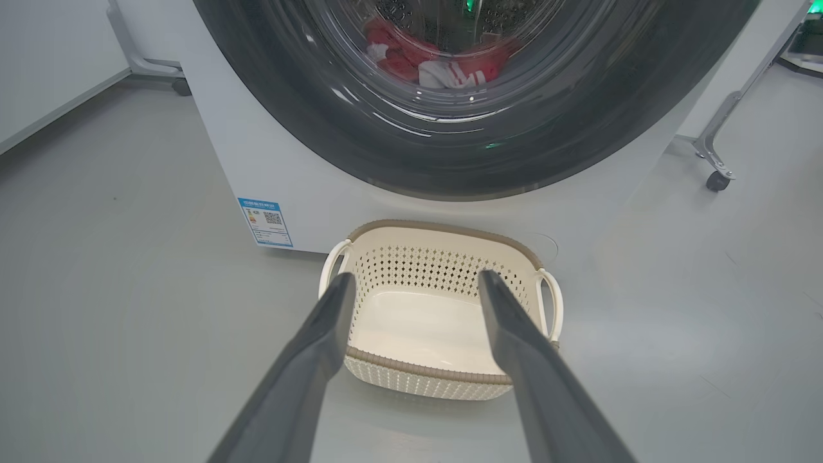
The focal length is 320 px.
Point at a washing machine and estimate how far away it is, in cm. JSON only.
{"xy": [481, 114], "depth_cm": 36.5}
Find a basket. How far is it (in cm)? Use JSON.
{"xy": [418, 352], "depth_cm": 47.7}
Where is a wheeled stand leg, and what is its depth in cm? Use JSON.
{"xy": [718, 181], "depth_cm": 86.3}
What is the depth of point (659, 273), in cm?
63.9
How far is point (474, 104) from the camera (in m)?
0.367
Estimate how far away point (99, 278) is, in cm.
51.4
